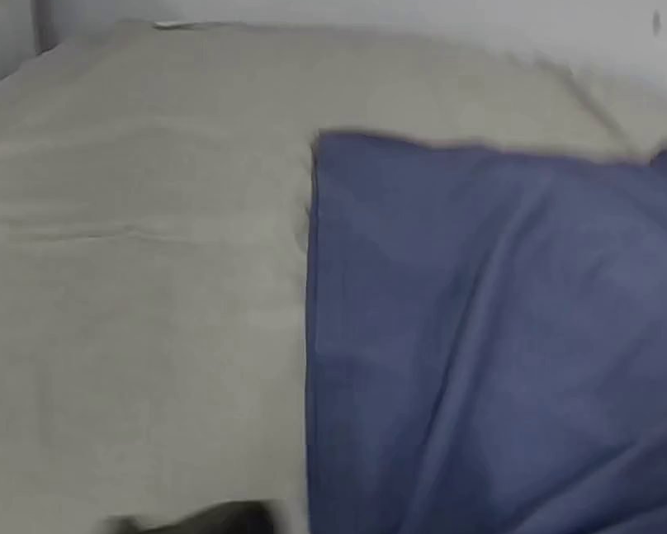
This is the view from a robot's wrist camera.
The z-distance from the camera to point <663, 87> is 100.6 cm.
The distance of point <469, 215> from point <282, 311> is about 20.8 cm.
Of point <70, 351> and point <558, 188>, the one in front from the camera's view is point <70, 351>.
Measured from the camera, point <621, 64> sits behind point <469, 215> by 56.4 cm.
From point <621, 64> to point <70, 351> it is 129.2 cm.
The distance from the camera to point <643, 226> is 43.8 cm.
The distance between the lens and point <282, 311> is 33.6 cm.
